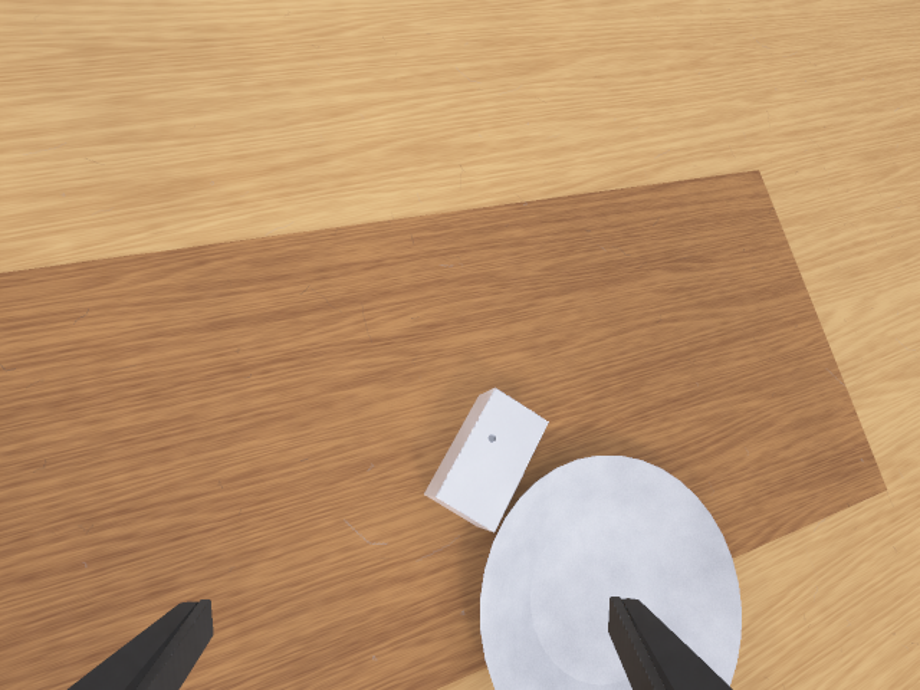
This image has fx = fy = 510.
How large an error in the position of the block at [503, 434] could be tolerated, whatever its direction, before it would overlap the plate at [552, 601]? about 0.5 centimeters
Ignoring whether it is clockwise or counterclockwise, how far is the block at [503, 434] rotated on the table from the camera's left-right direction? about 60 degrees
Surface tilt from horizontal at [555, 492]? about 31 degrees
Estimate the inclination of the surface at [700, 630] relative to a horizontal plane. about 31 degrees
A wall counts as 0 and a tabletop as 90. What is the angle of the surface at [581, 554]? about 90 degrees
